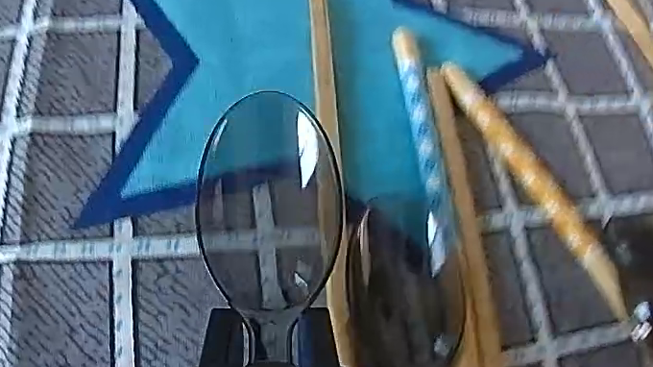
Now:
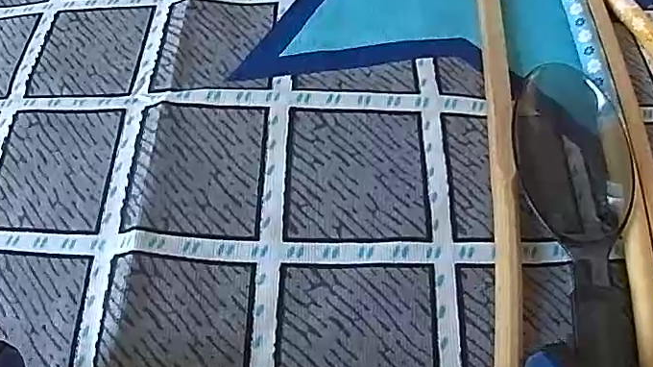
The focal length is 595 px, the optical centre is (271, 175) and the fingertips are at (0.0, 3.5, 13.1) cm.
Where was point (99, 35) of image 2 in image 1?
out of view
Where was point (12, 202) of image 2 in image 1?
out of view
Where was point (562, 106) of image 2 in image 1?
[397, 230]
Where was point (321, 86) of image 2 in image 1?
[160, 230]
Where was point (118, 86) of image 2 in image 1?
out of view
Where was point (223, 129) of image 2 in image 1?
[72, 286]
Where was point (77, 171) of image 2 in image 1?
out of view
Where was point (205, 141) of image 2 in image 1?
[57, 300]
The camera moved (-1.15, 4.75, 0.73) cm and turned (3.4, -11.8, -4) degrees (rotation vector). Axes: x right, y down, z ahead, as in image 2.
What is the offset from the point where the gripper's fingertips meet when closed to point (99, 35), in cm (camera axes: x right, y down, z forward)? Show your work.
In image 1: out of view, so can't triangulate
Estimated depth ≈ 17.3 cm
Right of the camera ≈ -5.3 cm
Down from the camera ≈ -4.3 cm
Offset = (right, down, depth) - fingertips = (-5.3, -4.3, 17.3) - (0.0, 3.5, 13.1) = (-5.3, -7.8, 4.2) cm
Between the fingers? no
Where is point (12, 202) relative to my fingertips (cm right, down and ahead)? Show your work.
In image 1: out of view, so can't triangulate
Estimated depth ≈ 14.2 cm
Right of the camera ≈ -6.7 cm
Down from the camera ≈ 0.7 cm
Offset = (right, down, depth) - fingertips = (-6.7, 0.7, 14.2) - (0.0, 3.5, 13.1) = (-6.7, -2.8, 1.1) cm
Between the fingers? no
